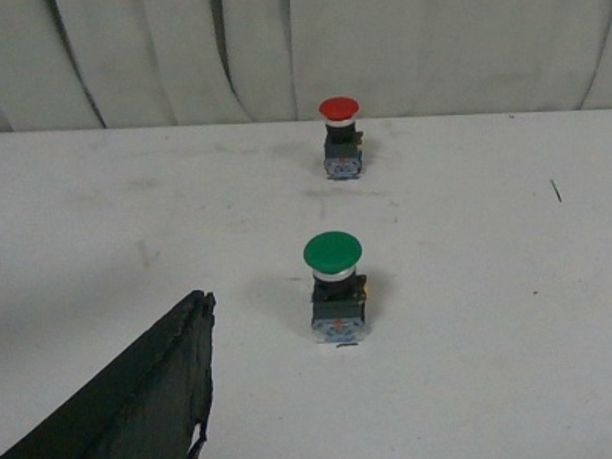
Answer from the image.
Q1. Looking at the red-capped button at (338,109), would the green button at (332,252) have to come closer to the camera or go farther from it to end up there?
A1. farther

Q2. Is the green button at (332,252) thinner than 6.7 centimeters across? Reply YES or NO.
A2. YES

